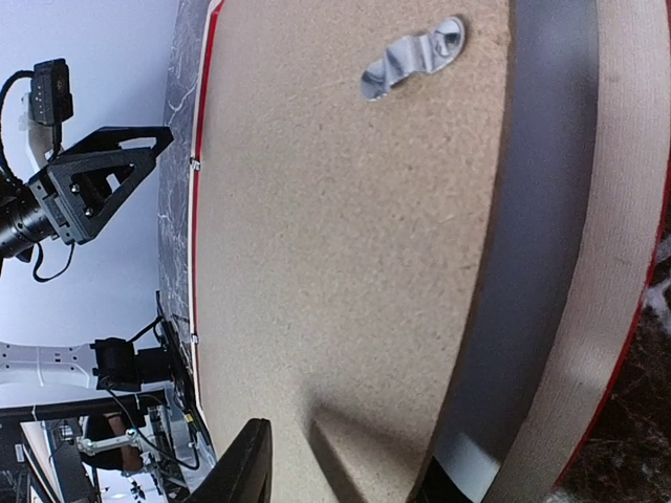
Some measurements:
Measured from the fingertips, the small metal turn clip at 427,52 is 100 millimetres away.
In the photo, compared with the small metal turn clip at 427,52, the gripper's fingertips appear lower.
